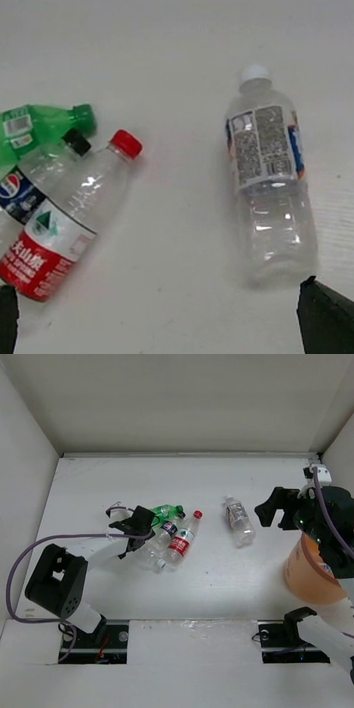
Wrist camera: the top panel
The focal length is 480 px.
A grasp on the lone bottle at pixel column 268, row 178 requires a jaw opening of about 0.06 meters.
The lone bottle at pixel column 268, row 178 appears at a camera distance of 0.41 meters.
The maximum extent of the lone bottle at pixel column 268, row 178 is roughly 0.21 meters.
